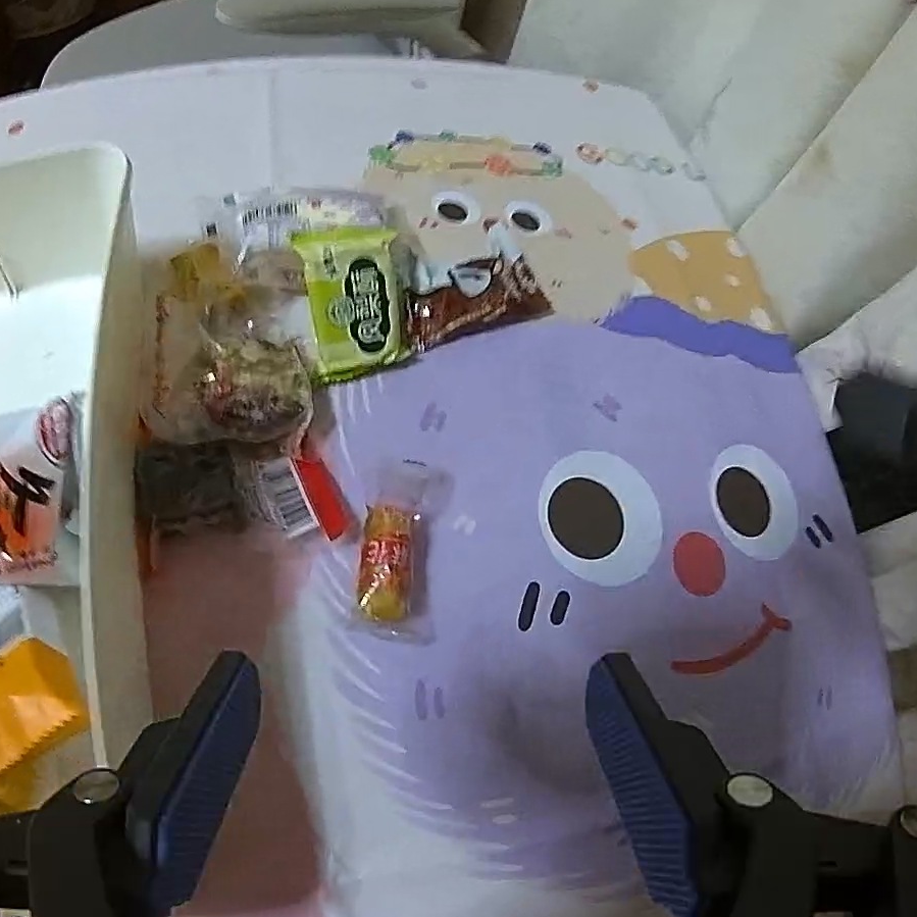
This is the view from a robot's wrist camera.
1 inch wide hole, the green packet seen at <354, 272> pass or not Answer: no
Please report the distance between the lens and the cartoon table cover seen at <421, 838>. Give it in inches. Answer: 9.2 inches
